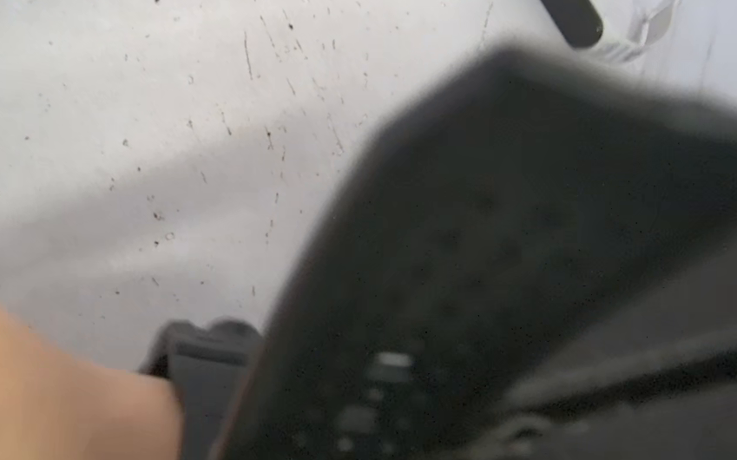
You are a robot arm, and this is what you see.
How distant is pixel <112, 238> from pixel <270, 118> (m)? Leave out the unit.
0.077
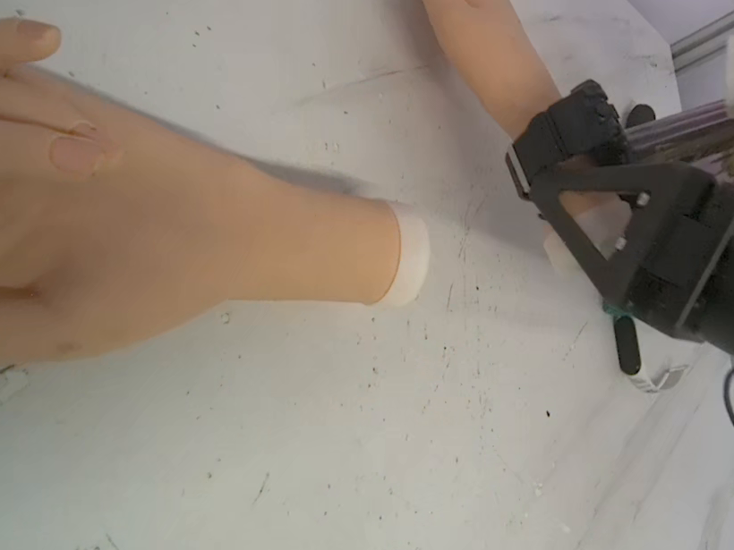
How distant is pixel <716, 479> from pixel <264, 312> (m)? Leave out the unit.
0.515
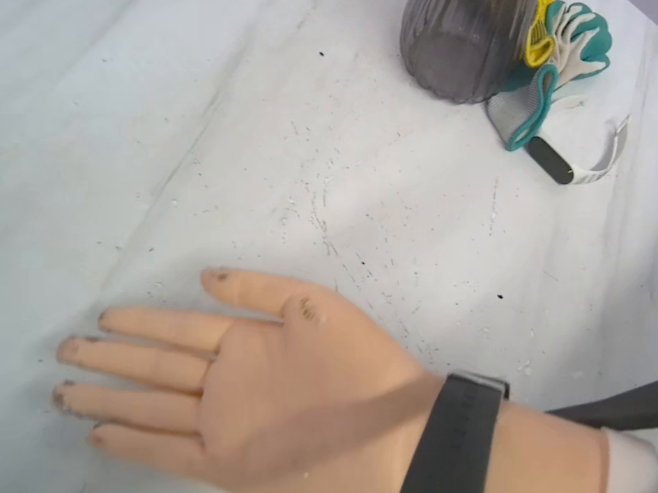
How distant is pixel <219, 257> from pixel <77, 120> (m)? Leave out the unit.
0.132
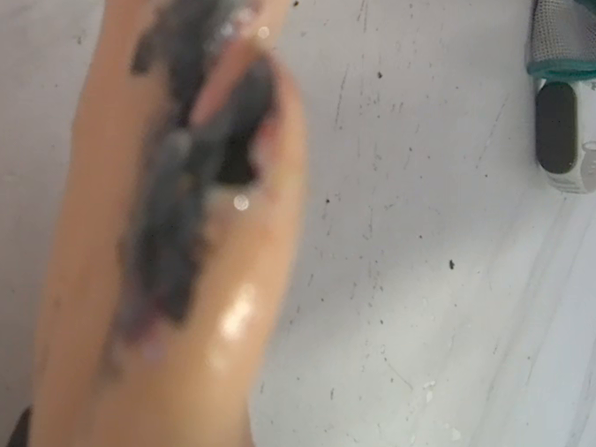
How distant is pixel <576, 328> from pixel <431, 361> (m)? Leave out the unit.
0.225
